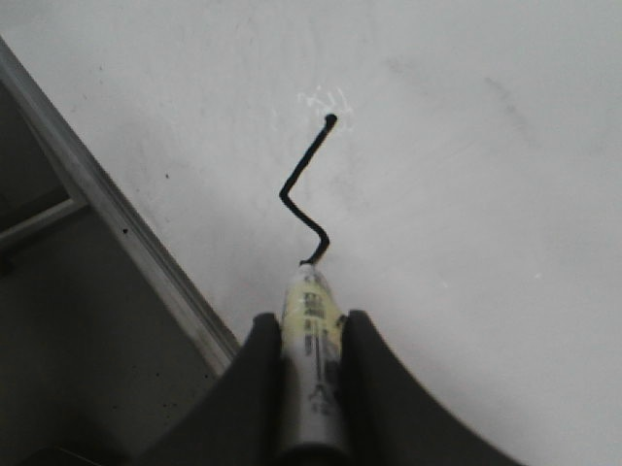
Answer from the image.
closer to viewer the marker located at [313, 374] vs pixel [508, 187]: the marker located at [313, 374]
depth order pixel [228, 98] vs pixel [392, 114] - farther: pixel [228, 98]
pixel [606, 277] depth (from camera): 14.8 cm
sensor-to-pixel [226, 203] distance: 22.3 cm
